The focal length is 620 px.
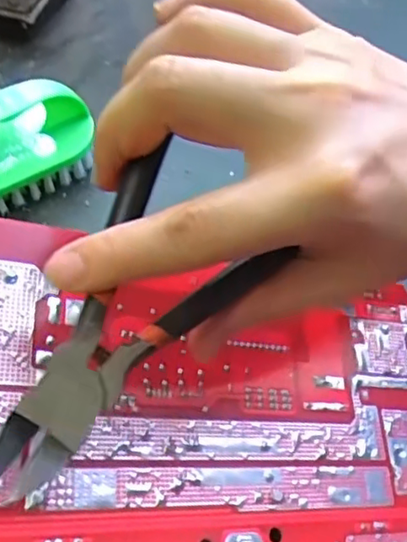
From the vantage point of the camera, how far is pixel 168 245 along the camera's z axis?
0.521 feet

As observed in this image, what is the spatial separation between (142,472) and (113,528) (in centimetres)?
1.8

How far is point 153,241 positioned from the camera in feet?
0.522

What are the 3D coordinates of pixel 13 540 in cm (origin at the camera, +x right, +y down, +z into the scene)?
(-5.0, 7.1, 16.4)

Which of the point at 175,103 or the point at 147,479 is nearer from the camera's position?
the point at 175,103

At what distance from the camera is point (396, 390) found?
0.781 feet

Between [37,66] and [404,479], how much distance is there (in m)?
0.326

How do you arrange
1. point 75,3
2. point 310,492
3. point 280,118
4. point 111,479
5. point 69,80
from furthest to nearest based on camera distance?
point 75,3 → point 69,80 → point 310,492 → point 111,479 → point 280,118

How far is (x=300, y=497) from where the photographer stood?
0.664ft

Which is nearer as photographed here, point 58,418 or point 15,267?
point 58,418

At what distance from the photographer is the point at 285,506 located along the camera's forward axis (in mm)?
199

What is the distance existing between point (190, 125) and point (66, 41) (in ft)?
0.953

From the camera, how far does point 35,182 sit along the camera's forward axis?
33.0 cm

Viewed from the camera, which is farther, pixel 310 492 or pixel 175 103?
pixel 310 492

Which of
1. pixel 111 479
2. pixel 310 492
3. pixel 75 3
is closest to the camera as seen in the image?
pixel 111 479

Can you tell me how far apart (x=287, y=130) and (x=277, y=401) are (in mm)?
100

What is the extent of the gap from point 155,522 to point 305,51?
0.464 feet

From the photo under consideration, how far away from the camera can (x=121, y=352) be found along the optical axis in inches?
6.73

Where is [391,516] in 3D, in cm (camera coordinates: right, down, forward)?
(6.6, 8.7, 21.2)

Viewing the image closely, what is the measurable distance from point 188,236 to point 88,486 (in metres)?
0.079

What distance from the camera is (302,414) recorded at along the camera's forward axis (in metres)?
0.216

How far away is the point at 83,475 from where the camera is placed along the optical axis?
0.179m

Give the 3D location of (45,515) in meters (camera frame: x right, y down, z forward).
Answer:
(-0.043, 0.067, 0.169)
